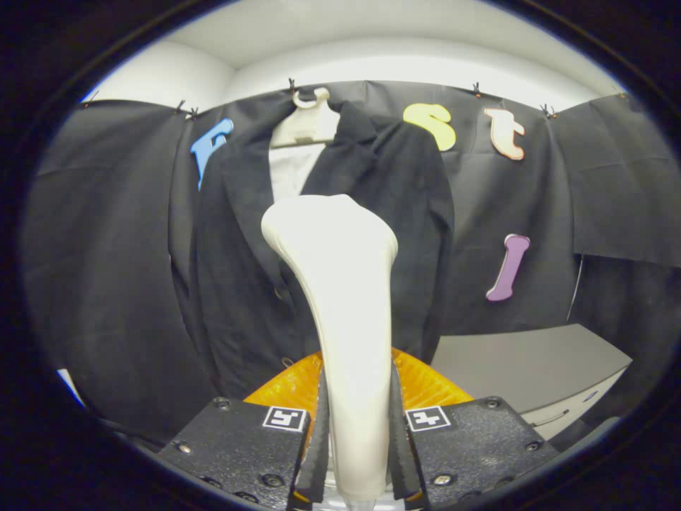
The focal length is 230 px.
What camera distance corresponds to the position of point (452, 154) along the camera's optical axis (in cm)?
66.2

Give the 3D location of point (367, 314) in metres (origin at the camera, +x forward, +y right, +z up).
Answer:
(0.113, 0.013, -0.035)

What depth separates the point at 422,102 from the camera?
2.125ft

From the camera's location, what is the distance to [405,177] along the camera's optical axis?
0.284 metres

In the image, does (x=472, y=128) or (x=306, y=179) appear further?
(x=472, y=128)

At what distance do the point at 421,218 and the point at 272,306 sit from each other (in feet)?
0.808

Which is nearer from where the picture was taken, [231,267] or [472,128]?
[231,267]

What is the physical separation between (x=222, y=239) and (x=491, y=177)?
32.72 inches

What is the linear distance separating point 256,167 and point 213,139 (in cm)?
77.8

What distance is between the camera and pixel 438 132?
65.6 cm

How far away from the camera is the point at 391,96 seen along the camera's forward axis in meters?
0.670

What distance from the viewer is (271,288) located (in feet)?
1.000

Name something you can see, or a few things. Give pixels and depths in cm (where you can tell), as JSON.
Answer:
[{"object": "white shirt", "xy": [289, 170], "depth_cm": 31.4}, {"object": "pale plastic hanger", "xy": [306, 121]}, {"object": "steamer", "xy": [335, 284], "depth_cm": 11.9}, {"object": "grey cabinet", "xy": [533, 362], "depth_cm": 28.3}, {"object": "jacket", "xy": [235, 284], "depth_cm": 31.9}]

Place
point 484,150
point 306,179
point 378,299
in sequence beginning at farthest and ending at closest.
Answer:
point 484,150 → point 306,179 → point 378,299

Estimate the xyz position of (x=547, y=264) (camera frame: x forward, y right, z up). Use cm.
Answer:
(62.8, 82.4, -3.8)

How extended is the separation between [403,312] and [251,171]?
0.322m

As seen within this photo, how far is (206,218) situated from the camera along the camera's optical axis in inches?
12.75

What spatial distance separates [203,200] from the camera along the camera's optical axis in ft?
1.064
